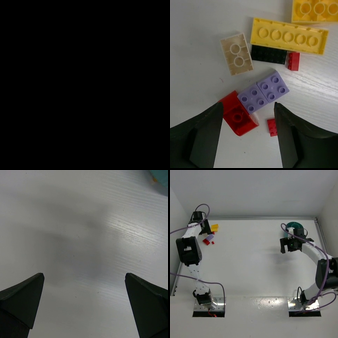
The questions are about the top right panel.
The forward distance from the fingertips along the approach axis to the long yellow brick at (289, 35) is 85mm.
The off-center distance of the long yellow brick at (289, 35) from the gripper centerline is 51mm to the right.
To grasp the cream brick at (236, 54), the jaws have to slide left.
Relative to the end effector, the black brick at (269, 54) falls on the right.
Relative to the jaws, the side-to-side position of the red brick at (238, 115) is 15mm to the left.
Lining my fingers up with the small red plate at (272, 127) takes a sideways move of 33mm to the right.
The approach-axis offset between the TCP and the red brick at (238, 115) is 19mm.
